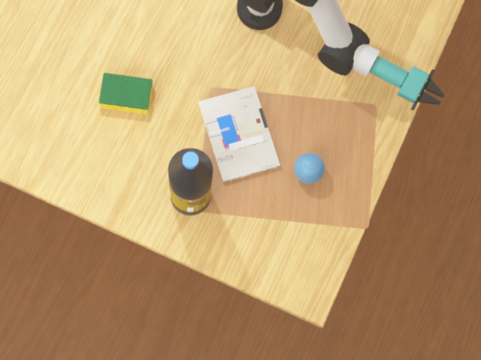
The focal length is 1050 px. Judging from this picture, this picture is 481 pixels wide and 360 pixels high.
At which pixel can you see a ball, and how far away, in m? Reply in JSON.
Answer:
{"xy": [309, 168], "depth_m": 2.225}

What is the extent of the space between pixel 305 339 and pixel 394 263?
328 mm

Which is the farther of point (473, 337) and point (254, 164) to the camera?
point (473, 337)

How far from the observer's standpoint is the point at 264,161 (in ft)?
7.473

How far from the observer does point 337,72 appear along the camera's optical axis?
2.238 m

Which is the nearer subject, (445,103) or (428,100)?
(428,100)

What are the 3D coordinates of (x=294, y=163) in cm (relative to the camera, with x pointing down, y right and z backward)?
(-3.5, 11.7, -225.5)

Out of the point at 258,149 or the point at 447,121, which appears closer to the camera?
the point at 258,149

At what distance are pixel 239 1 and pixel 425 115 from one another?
882 millimetres

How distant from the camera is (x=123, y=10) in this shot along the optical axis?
7.744ft

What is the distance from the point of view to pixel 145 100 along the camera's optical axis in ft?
7.451

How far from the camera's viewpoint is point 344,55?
7.156ft

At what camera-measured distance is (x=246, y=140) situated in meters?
2.287

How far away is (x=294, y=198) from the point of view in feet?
7.466

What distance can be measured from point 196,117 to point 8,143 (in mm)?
413

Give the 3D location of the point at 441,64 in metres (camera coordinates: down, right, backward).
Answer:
(-0.338, 0.586, -3.048)

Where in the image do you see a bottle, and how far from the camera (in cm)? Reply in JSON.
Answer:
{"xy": [190, 181], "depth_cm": 200.7}

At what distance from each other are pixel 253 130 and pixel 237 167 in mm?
91

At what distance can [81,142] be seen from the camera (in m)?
2.283
